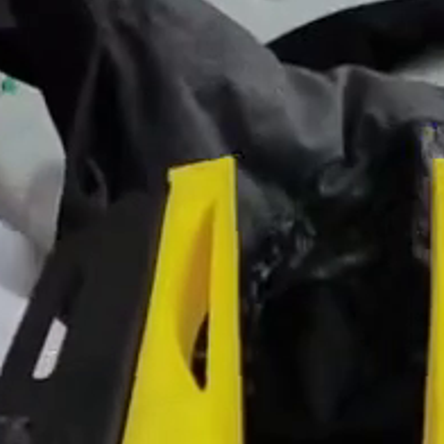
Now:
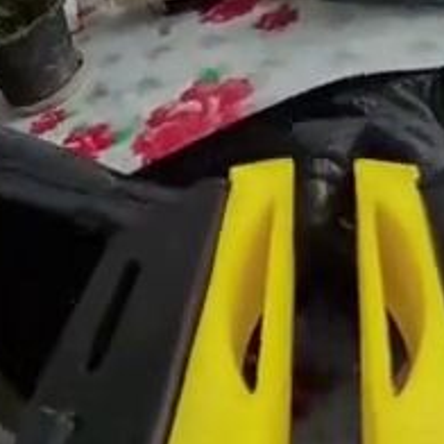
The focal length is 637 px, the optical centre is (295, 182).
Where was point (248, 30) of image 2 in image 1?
out of view
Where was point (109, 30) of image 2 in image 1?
out of view
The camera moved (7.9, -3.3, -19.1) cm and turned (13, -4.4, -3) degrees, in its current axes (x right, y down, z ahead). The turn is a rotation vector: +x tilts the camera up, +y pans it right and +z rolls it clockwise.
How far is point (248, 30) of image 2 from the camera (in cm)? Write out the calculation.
Same point in image 1: out of view, so can't triangulate
Depth ≈ 114.8 cm
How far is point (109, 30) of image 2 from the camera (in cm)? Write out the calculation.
Same point in image 1: out of view, so can't triangulate
Depth ≈ 142.7 cm
